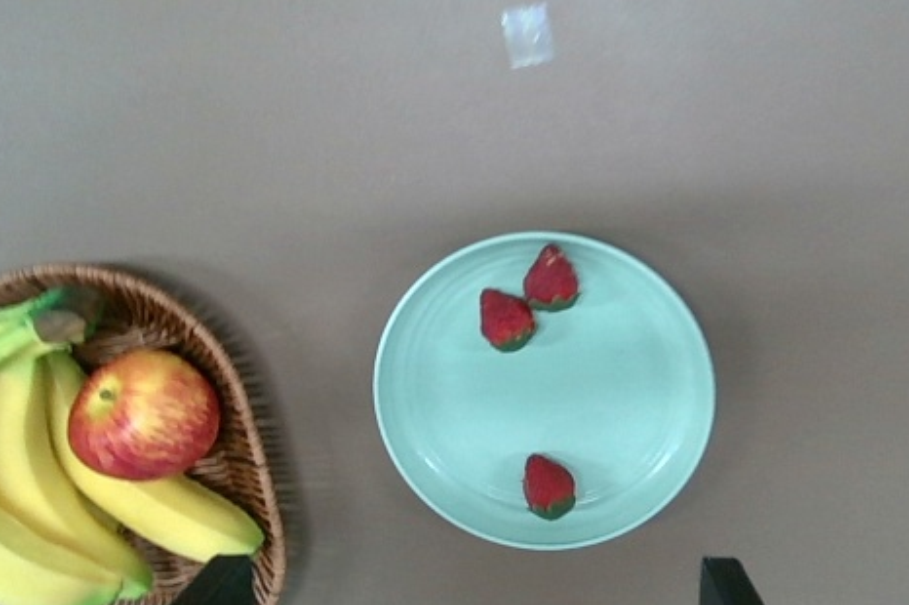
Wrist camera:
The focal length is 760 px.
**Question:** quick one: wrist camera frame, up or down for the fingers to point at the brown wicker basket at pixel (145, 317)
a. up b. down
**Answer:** a

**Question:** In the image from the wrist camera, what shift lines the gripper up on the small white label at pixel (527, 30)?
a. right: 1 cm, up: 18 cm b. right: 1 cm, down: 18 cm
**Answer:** a

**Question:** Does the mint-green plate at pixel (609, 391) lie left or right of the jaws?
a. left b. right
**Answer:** b

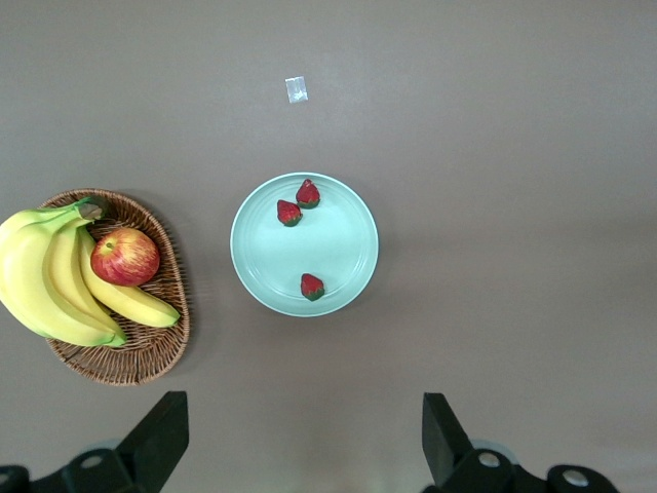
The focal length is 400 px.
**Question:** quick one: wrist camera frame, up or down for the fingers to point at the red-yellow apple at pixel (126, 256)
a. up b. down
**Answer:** a

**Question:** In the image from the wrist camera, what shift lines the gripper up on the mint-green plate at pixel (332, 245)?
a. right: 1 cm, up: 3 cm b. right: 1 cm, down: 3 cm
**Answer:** a

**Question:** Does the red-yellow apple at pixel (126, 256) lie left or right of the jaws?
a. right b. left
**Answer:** b

